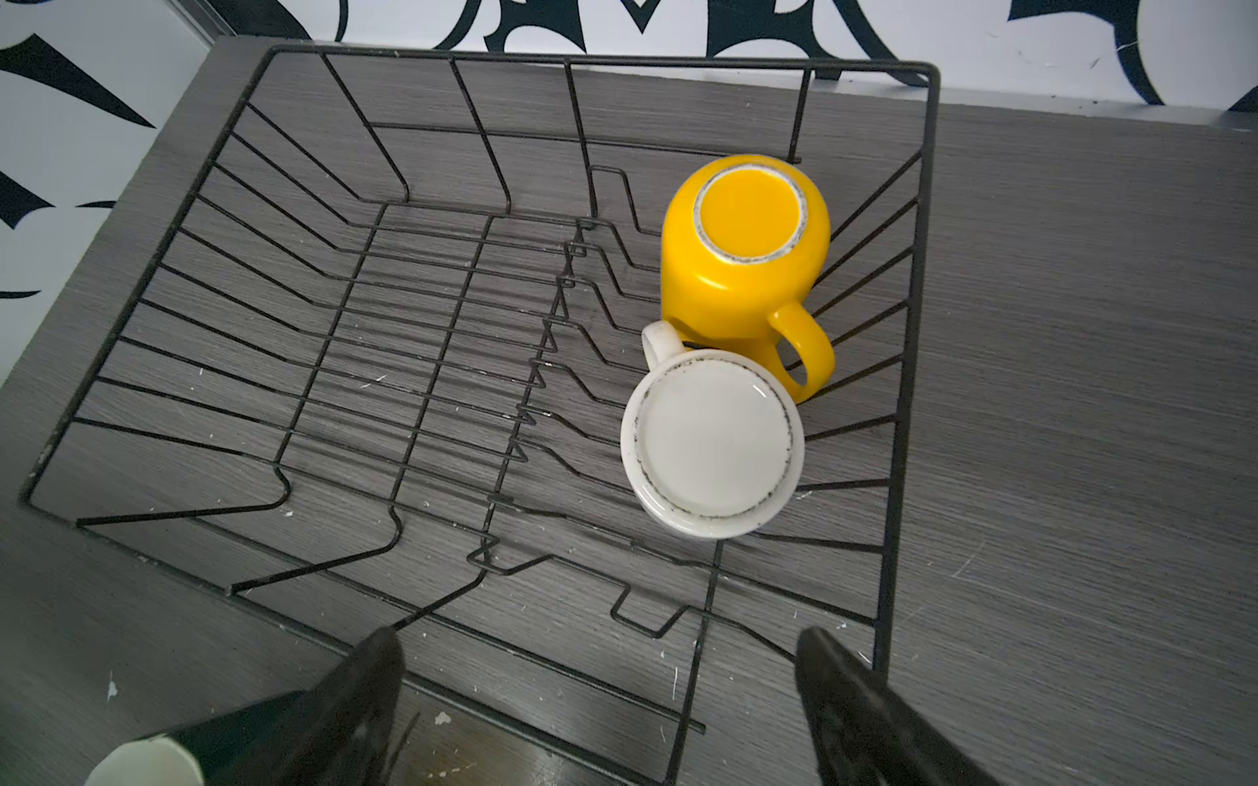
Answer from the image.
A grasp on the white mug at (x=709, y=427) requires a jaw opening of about 0.08 m.
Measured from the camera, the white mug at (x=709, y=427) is 0.20 m away.
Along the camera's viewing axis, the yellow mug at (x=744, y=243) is 0.20 m out.
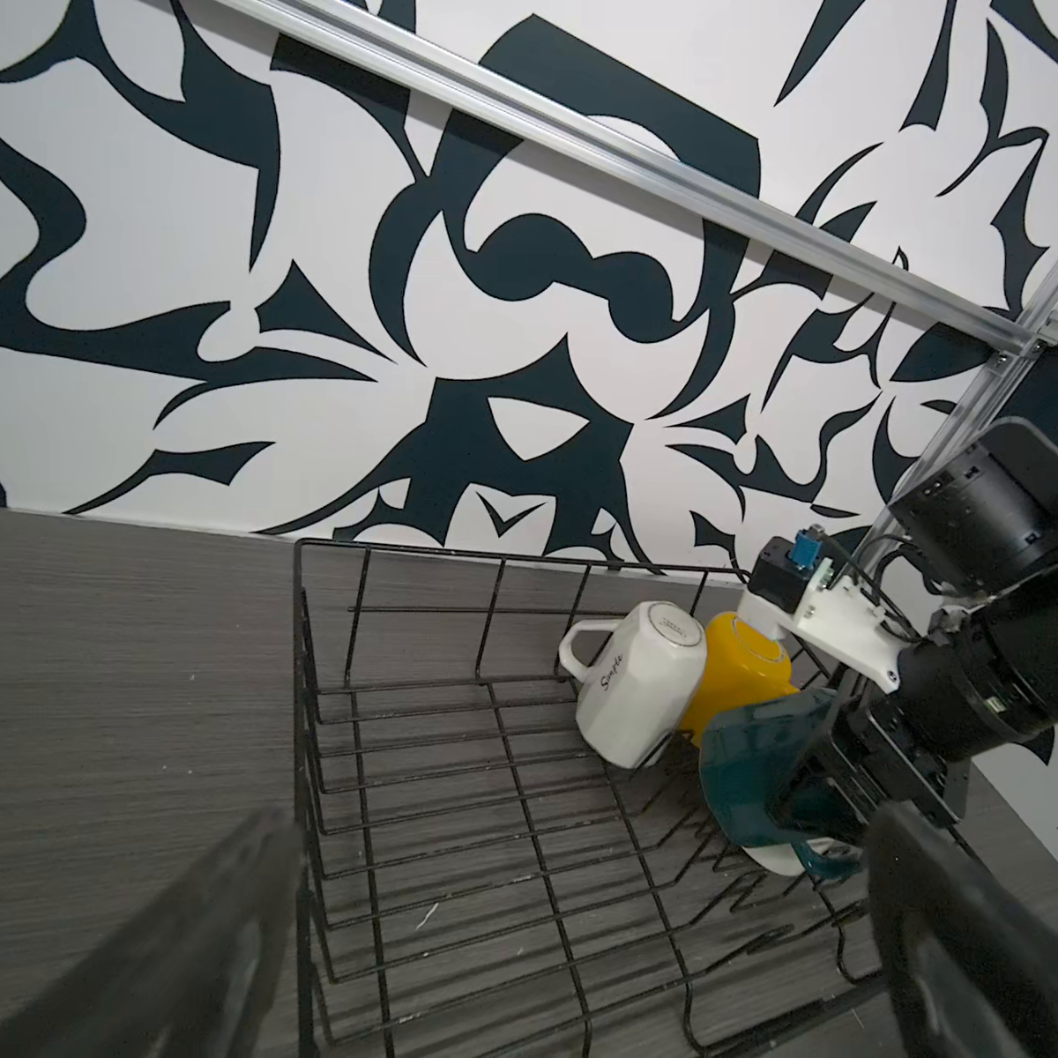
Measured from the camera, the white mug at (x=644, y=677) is 0.45 m away.
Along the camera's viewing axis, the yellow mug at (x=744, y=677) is 0.49 m out.
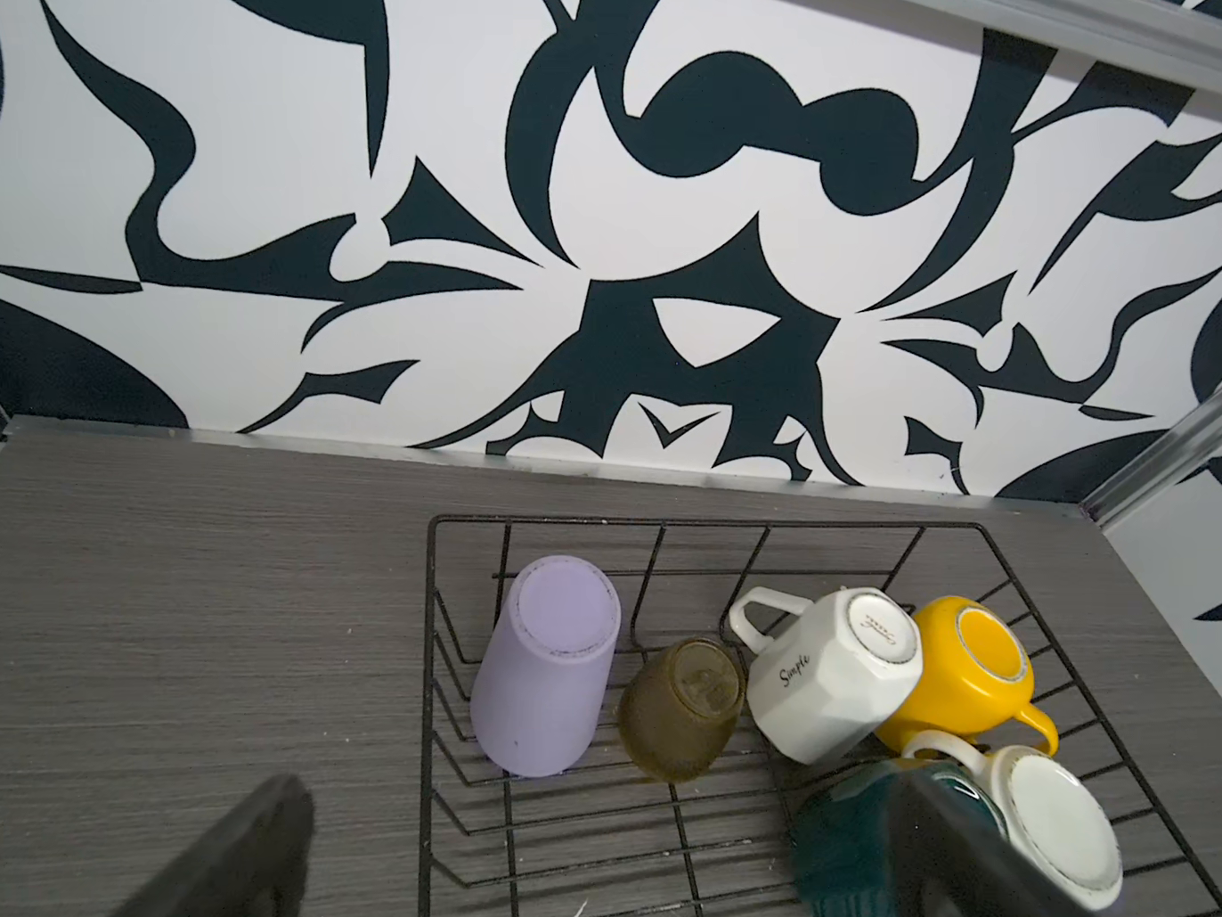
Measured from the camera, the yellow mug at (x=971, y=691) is 0.39 m away.
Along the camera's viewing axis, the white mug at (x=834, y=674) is 0.37 m out.
